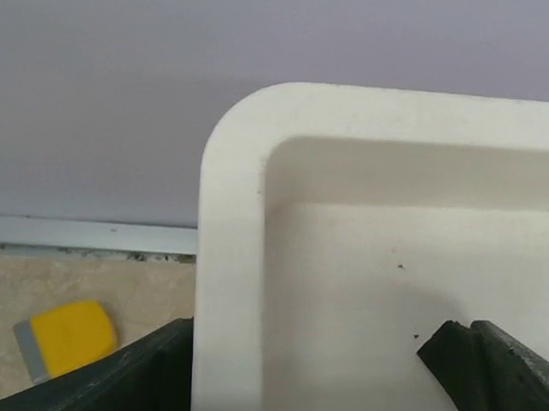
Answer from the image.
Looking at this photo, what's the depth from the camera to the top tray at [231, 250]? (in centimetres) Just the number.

12

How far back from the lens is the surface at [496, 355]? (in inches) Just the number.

5

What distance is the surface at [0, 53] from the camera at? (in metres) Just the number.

0.28

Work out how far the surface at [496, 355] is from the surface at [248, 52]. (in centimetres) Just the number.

19

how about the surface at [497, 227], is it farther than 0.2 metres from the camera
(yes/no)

no

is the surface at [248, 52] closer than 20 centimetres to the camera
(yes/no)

no

